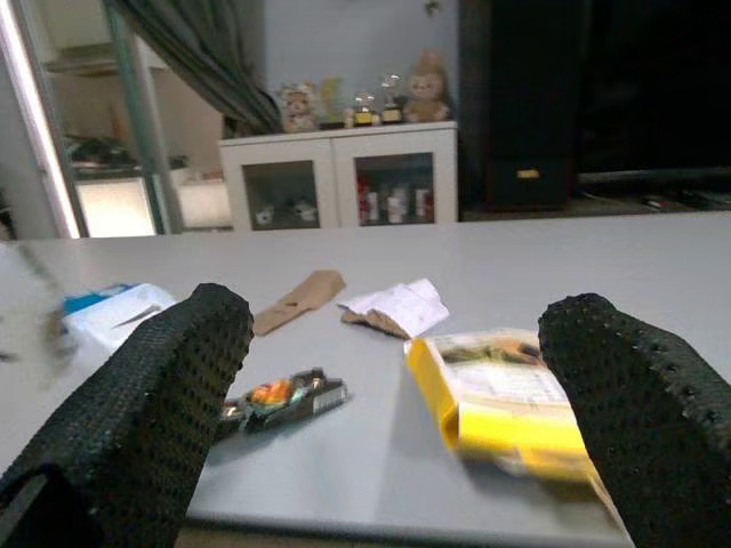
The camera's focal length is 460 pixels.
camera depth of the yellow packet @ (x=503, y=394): 28.4 cm
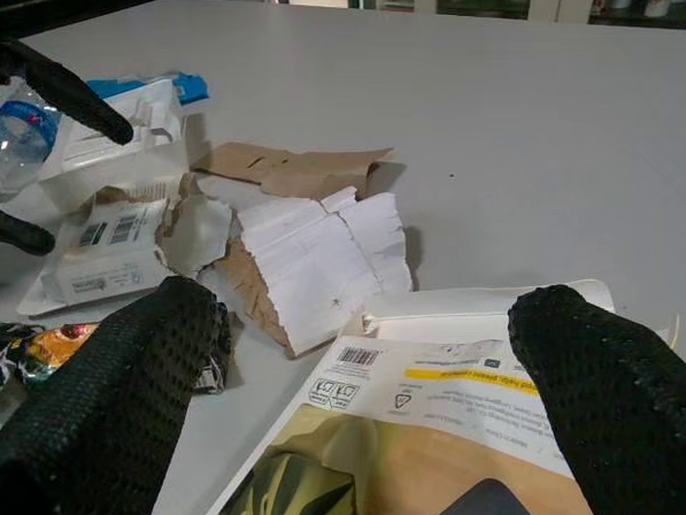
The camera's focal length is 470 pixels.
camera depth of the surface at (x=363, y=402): 16.0 cm
